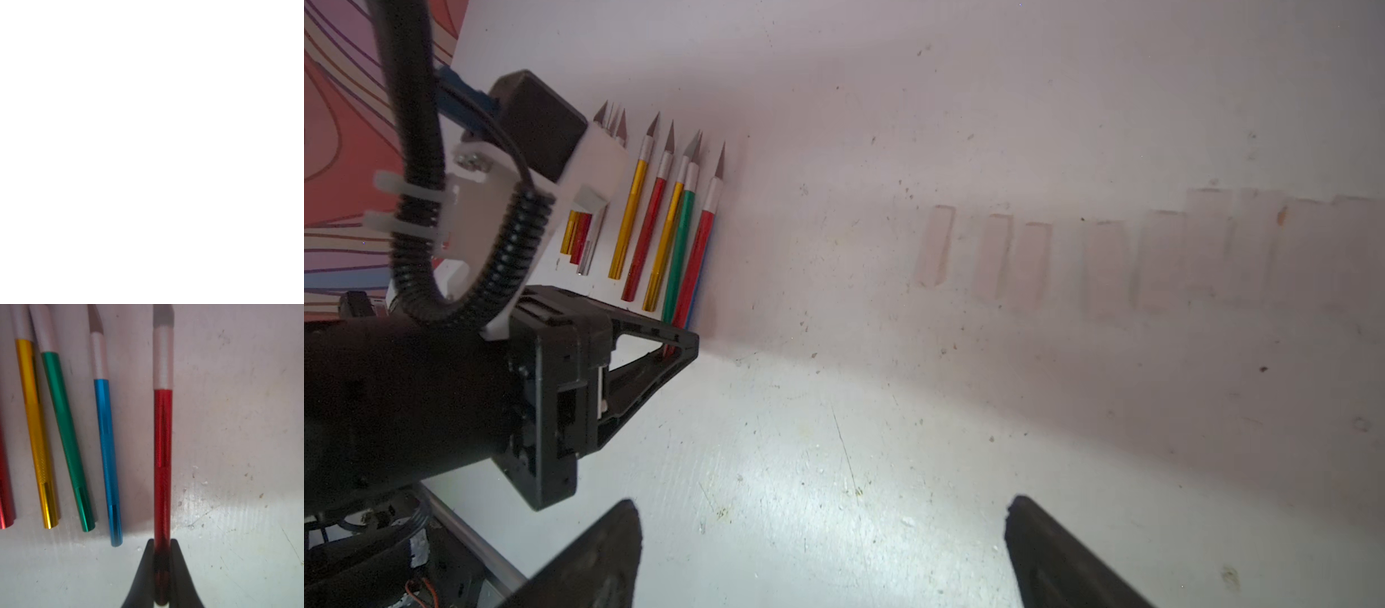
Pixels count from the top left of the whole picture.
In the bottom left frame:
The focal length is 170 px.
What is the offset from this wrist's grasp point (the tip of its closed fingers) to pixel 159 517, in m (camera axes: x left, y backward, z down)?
(0.002, 0.024, -0.025)

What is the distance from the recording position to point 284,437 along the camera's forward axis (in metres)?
0.108

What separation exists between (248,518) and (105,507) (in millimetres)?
100

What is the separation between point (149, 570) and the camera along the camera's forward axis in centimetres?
7.2

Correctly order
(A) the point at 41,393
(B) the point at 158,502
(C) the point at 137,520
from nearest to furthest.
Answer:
(B) the point at 158,502 → (A) the point at 41,393 → (C) the point at 137,520

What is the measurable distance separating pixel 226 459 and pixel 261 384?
48 mm

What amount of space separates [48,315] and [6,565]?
0.136m

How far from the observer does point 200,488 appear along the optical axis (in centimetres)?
11.2

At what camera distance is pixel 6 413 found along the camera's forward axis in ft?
0.309

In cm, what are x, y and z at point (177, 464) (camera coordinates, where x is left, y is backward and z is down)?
(-1.6, -10.7, 0.5)

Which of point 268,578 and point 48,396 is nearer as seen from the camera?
point 48,396

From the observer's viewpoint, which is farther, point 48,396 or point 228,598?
point 228,598

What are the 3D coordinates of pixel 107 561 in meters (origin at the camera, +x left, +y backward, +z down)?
(0.029, -0.117, 0.067)

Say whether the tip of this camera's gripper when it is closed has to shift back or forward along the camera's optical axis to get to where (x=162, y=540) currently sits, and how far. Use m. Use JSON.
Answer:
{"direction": "back", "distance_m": 0.023}

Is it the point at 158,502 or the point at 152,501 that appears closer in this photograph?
the point at 158,502

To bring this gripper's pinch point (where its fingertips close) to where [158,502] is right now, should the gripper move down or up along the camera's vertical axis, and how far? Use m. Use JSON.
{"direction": "up", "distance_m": 0.031}

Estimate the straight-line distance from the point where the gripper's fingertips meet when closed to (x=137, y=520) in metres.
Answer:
0.024

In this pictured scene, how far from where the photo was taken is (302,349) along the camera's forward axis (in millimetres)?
98

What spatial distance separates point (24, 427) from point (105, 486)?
0.053m

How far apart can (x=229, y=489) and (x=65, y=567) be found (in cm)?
11.9

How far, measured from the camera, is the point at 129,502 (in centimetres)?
11.0

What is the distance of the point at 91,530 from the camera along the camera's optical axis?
0.346ft

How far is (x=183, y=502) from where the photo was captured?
113 millimetres

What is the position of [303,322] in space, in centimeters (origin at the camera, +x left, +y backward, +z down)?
(-9.0, -9.5, -7.4)

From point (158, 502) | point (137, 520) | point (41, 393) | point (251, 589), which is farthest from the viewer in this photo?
point (251, 589)

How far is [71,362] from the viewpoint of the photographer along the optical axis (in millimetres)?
91

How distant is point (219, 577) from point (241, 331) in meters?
0.157
